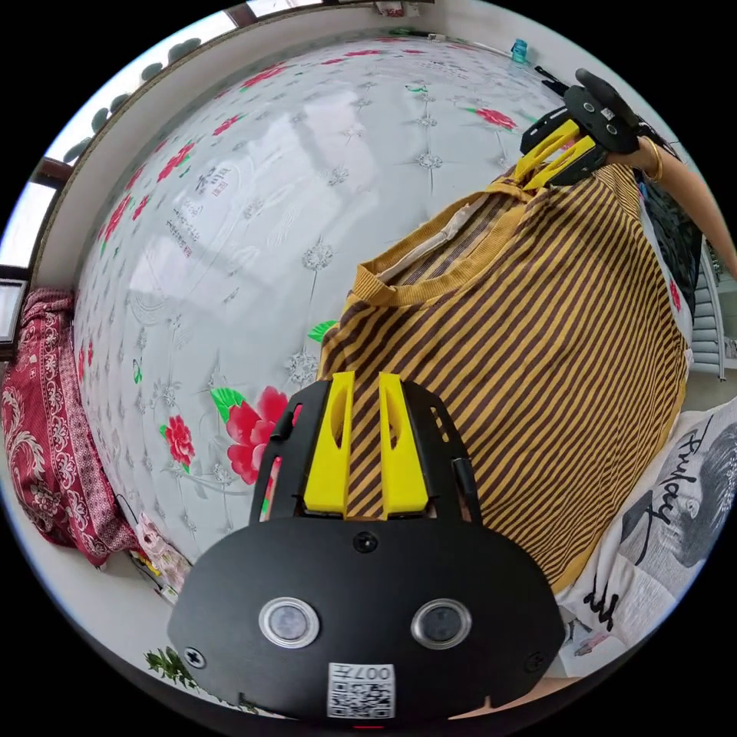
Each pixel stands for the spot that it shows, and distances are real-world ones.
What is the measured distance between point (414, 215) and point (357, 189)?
0.225 feet

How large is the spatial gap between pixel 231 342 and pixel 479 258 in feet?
0.830

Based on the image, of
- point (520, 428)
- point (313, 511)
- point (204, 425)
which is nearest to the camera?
point (313, 511)

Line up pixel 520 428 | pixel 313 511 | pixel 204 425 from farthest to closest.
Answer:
1. pixel 204 425
2. pixel 520 428
3. pixel 313 511

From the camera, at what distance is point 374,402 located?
180 millimetres

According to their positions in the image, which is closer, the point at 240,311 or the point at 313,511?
the point at 313,511

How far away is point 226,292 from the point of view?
0.634 ft

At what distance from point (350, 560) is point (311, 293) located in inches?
7.52

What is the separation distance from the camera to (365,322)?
0.172 metres

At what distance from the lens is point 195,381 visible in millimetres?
204

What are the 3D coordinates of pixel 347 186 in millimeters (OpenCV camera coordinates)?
(-26, -195, 173)

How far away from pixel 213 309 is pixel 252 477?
192 mm

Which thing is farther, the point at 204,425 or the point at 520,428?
the point at 204,425

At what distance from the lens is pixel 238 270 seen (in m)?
0.191

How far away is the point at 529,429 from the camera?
161 mm

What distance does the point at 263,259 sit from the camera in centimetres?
18.7

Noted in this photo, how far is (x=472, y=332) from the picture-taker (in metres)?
0.167

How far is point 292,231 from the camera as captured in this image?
18.2 centimetres

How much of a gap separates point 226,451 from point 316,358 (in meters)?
0.154

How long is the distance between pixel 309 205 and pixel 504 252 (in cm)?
19.9

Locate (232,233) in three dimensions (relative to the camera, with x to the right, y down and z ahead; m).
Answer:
(-0.166, -0.167, 0.191)

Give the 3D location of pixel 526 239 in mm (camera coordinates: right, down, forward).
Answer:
(151, -133, 154)

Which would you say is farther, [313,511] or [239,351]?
[239,351]
